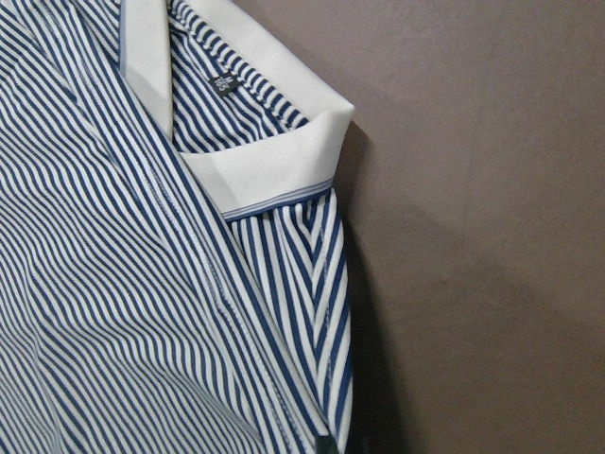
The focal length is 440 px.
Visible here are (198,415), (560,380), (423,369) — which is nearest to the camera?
(560,380)

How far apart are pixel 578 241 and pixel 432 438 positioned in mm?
109

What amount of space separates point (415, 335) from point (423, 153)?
0.087 metres

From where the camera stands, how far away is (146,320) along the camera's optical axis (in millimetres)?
237

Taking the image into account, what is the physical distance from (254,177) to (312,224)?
37mm

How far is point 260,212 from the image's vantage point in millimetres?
211

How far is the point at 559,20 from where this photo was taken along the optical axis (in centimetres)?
19.2

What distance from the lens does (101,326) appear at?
25.0cm

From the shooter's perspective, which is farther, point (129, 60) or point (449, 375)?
point (129, 60)

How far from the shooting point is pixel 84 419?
0.861 ft

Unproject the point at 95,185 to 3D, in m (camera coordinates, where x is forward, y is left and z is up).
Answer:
(0.247, 0.117, 0.022)

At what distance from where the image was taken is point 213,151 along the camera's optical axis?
9.00 inches

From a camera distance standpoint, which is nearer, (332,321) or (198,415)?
(332,321)

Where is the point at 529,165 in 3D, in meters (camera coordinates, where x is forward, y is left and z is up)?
(0.193, -0.100, 0.027)

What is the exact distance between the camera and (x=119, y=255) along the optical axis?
0.797 ft

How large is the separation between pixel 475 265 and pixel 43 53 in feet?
0.901

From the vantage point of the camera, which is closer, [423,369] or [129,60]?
[423,369]

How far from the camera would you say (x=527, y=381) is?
0.189m

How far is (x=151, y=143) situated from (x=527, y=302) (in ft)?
0.650

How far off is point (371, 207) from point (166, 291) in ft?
0.380

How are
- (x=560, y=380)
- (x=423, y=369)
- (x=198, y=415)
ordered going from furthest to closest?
(x=198, y=415)
(x=423, y=369)
(x=560, y=380)

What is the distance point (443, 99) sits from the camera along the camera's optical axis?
209mm

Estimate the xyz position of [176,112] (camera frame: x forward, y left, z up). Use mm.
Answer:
(239, 70, 62)
